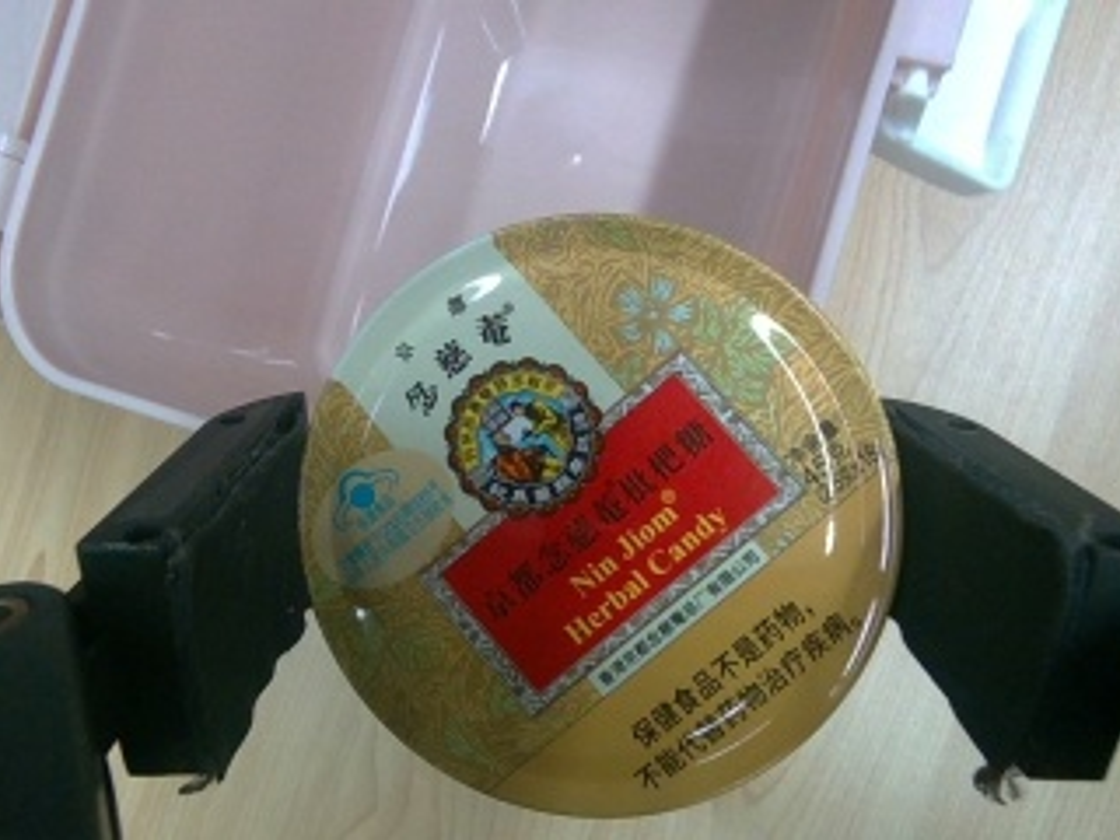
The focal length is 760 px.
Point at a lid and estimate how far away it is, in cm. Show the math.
Location: (600, 467)
Edge pixels: (302, 516), (894, 516)
Span in pixels = 894 - 302 = 592 px
Physical span ≈ 6.6 cm
Depth = focal length * physical span / span in pixels = 760 * 6.6 / 592 = 8.5 cm
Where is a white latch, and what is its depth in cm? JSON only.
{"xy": [1, 159], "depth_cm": 15.0}
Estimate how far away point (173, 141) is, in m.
0.187
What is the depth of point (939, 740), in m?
0.230
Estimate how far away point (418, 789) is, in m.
0.265
